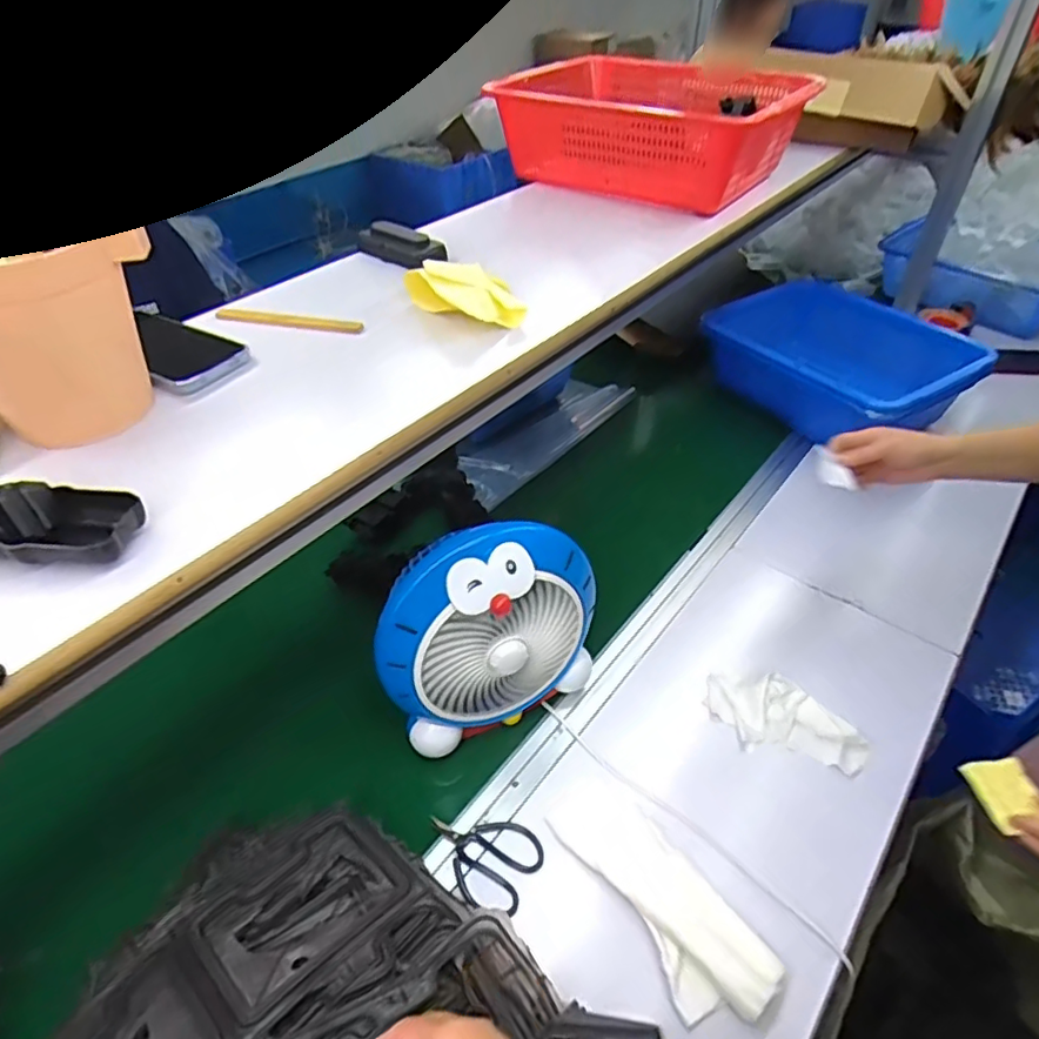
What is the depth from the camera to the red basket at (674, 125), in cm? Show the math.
Edge pixels: (481, 91), (798, 123)
Actual size across the view ≈ 45.4 cm
Size in pixels = √((798 - 481)² + (123 - 91)²) = 319 px
Focal length ≈ 680 px
Depth = focal length · actual size / size in pixels = 680 · 45.4 / 319 = 96.8 cm
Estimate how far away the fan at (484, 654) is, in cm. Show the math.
Edge pixels: (449, 533), (449, 755)
Actual size across the view ≈ 23.1 cm
Size in pixels = 755 - 533 = 222 px
Depth = focal length · actual size / size in pixels = 680 · 23.1 / 222 = 70.8 cm
